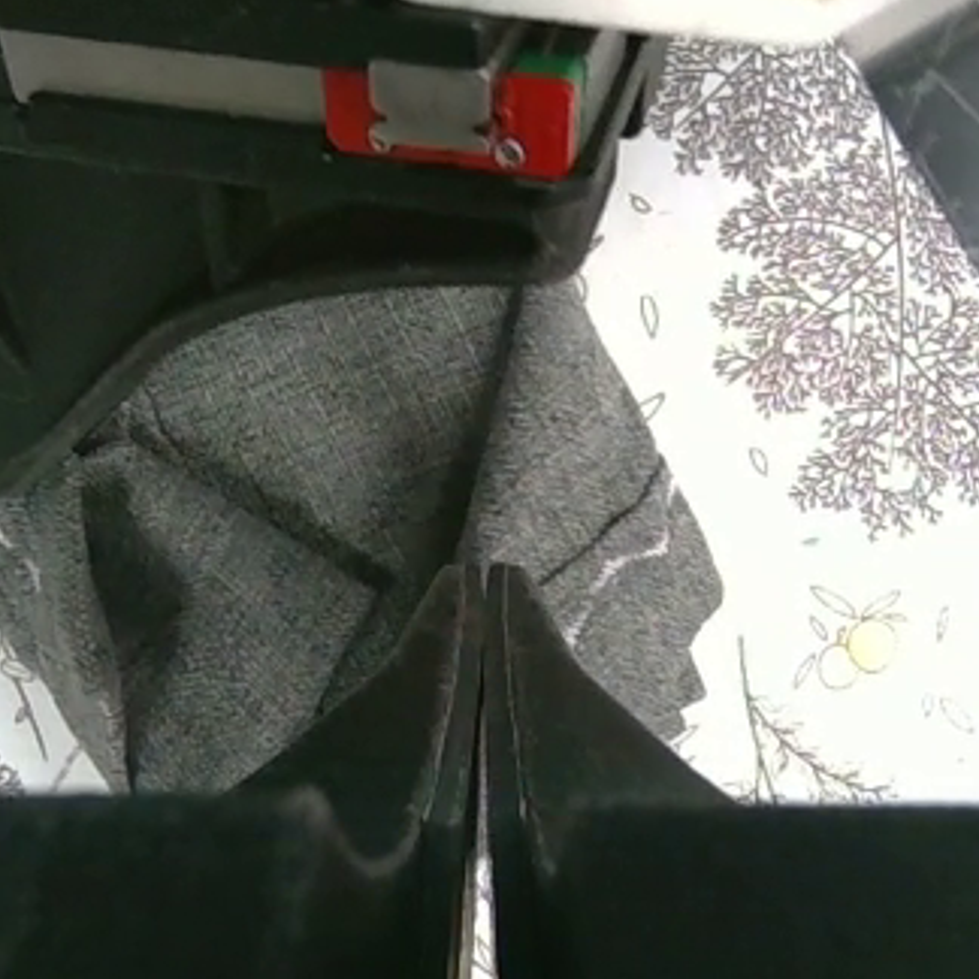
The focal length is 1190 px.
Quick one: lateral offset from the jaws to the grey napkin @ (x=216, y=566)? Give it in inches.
Left 1.6 in
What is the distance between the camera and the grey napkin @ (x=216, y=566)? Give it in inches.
7.2 in
